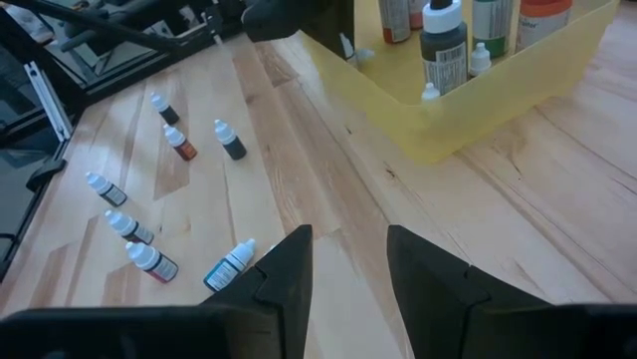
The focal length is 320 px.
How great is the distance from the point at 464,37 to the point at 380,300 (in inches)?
8.10

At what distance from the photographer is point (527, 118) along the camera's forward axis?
0.266 metres

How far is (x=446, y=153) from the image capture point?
26.3 centimetres

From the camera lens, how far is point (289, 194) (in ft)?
0.978

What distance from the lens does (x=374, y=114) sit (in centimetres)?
29.8

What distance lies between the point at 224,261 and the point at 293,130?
0.564 feet

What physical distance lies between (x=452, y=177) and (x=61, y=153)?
23.96 inches

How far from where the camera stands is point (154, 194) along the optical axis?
14.55 inches

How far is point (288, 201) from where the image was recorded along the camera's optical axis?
29.3 cm

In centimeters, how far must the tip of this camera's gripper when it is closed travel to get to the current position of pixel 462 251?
13.4

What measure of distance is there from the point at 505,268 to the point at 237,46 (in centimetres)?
57.5

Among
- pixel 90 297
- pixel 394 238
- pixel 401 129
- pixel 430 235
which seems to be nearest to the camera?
pixel 394 238

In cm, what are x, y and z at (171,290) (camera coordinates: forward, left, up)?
(26.8, 12.4, -9.1)

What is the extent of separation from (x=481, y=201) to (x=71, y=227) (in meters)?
0.439

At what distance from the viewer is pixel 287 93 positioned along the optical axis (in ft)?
1.391

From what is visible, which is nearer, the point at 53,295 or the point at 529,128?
the point at 529,128

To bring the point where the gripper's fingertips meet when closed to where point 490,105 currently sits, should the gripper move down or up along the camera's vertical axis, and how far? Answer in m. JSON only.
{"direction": "up", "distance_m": 0.075}

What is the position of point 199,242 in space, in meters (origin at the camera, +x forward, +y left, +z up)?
(0.295, 0.110, -0.056)

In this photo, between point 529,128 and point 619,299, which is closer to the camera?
point 619,299

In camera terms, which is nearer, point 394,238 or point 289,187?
point 394,238

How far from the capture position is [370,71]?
0.392m

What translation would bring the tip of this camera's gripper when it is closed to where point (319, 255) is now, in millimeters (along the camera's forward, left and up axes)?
(135, 11, -38)

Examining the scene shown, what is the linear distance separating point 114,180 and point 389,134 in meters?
0.357

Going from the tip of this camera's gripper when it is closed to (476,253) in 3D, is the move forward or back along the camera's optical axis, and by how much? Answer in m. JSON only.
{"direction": "forward", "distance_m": 0.098}

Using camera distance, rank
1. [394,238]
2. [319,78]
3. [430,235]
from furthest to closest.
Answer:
[319,78] → [430,235] → [394,238]

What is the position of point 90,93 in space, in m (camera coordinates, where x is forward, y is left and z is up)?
(0.642, 0.461, 0.176)

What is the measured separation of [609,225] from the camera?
192mm
